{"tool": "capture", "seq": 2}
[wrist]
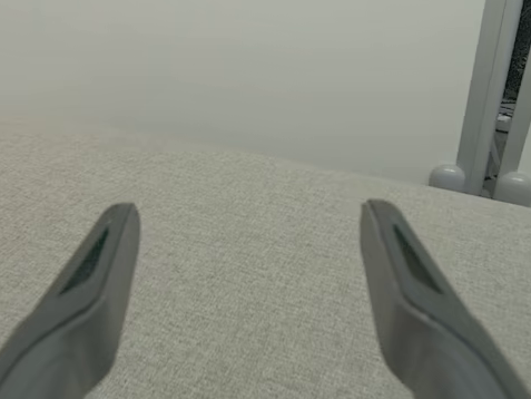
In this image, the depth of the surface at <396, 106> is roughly 0.633 metres.
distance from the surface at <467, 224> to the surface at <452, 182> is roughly 0.334 metres
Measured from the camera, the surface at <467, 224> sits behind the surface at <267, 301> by 0.067 metres.
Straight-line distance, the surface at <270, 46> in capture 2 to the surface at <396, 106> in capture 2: 0.164 metres.
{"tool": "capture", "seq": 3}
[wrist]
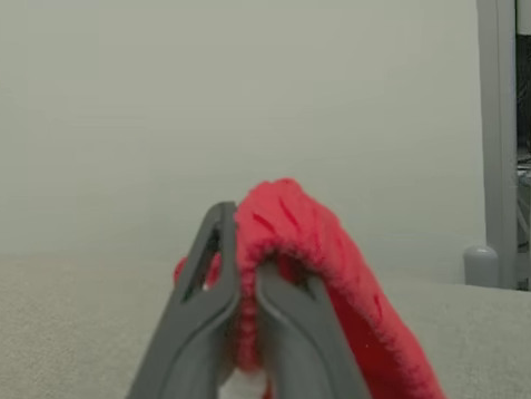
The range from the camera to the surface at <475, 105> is 0.608 metres.
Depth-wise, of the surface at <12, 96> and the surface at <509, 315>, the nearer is the surface at <509, 315>.
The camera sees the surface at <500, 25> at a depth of 0.565 metres.
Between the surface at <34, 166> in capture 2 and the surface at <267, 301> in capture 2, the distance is 0.218 metres.
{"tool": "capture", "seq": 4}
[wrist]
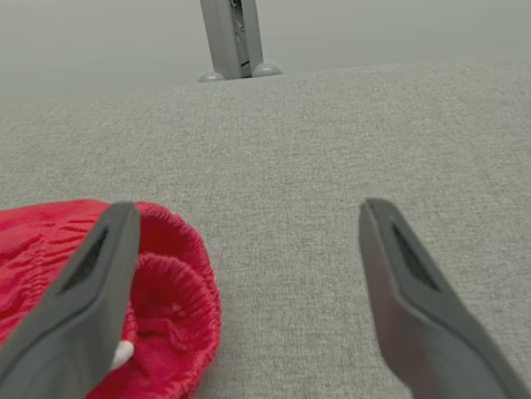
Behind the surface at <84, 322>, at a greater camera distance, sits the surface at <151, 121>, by 0.290 metres.
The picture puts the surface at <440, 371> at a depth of 0.076 metres.
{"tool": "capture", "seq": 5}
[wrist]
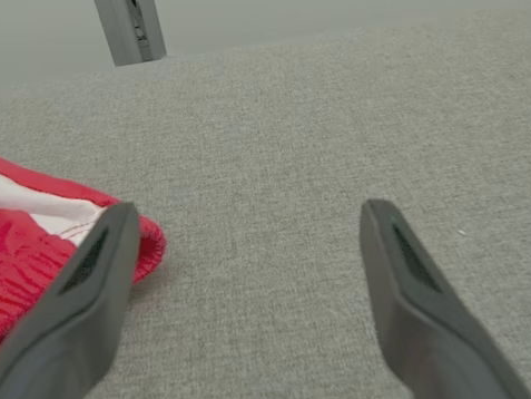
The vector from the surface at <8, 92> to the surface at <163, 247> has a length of 0.217 metres.
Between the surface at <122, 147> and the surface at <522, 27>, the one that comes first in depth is the surface at <122, 147>.
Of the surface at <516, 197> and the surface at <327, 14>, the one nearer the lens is the surface at <516, 197>.
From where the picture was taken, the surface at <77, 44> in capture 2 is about 0.765 metres away.
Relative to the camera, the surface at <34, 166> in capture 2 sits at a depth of 0.382 metres.
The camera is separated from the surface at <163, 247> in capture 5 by 0.202 metres.
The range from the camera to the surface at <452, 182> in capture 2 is 0.645 metres.
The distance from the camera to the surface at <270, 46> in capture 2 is 0.653 metres.
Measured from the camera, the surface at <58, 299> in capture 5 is 0.078 metres away.
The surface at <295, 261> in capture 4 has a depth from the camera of 0.245 metres.
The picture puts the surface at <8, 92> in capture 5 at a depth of 0.350 metres.
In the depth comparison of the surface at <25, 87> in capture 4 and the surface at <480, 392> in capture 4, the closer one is the surface at <480, 392> in capture 4.
